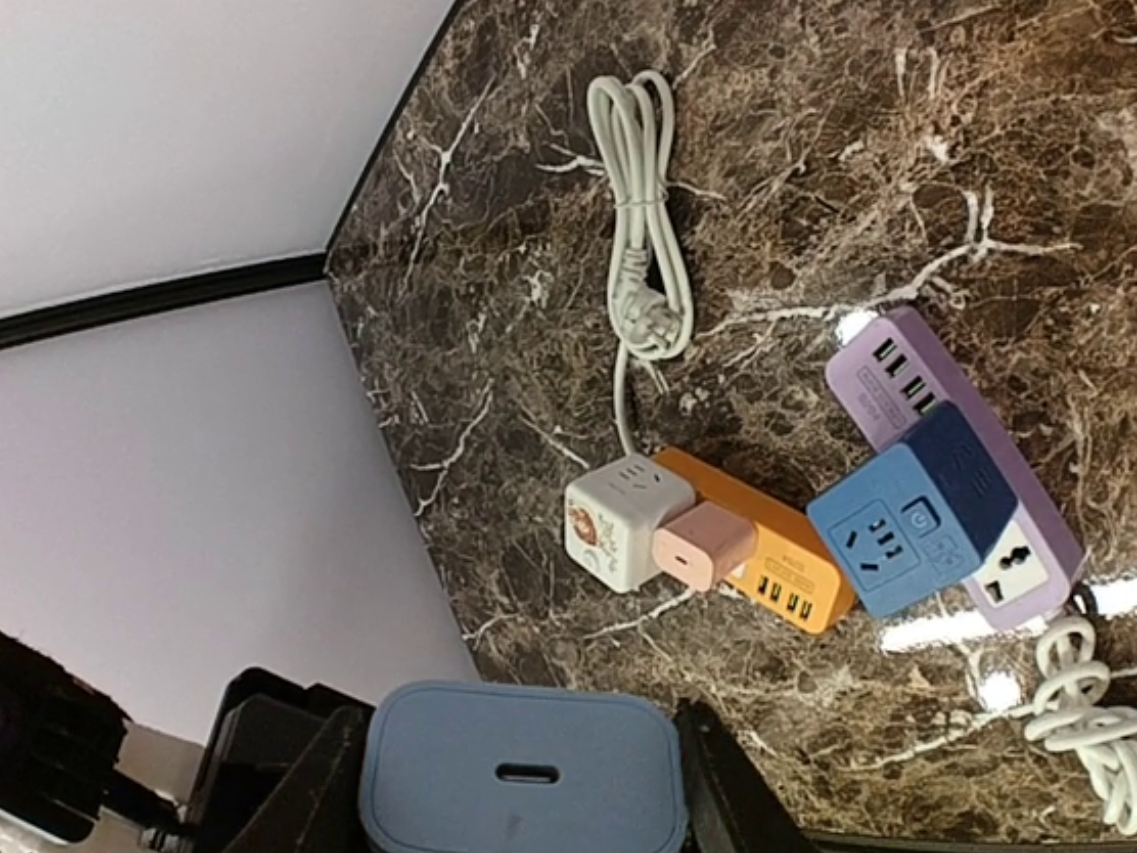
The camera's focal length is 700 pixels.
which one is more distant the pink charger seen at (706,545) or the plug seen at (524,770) The pink charger
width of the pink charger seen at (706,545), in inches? About 2.1 in
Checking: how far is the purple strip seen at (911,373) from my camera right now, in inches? About 11.0 in
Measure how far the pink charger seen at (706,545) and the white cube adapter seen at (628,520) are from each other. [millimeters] About 44 mm
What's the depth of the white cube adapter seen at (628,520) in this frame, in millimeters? About 372 mm
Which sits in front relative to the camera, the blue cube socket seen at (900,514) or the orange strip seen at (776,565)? The blue cube socket
